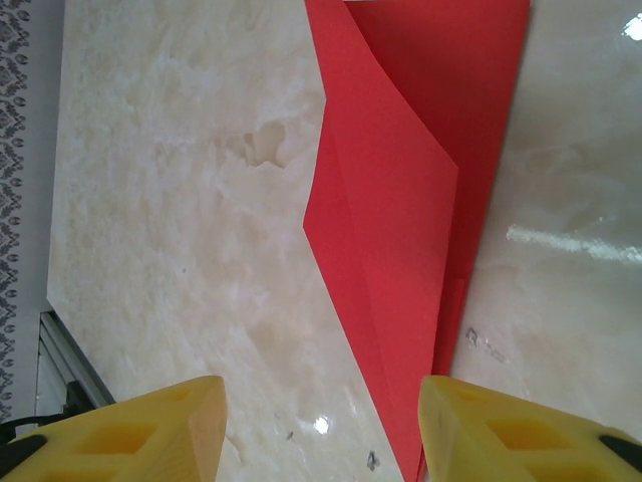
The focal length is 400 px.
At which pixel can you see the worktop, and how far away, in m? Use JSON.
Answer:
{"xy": [171, 201], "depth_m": 0.319}

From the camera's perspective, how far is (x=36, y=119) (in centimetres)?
58.1

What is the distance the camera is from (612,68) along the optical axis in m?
0.12

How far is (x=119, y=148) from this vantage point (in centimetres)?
40.0

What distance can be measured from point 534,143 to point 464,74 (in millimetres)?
36

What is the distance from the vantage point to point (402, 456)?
0.17 m

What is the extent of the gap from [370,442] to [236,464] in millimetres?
120

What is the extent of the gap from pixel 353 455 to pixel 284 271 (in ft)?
0.32

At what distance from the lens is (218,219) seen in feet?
0.89

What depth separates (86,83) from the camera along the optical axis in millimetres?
477

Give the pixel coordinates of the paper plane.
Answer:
(421,201)

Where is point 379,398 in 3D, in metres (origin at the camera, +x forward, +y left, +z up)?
(0.175, -0.026, -0.068)

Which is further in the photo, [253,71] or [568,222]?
[253,71]

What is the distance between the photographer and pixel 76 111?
0.51m

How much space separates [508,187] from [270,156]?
0.14 meters

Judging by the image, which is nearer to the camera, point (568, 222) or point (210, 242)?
point (568, 222)

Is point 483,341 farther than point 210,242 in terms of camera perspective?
No

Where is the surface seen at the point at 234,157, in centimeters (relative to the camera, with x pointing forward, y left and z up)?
(25.6, 5.7, 5.7)

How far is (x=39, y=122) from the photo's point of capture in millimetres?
582
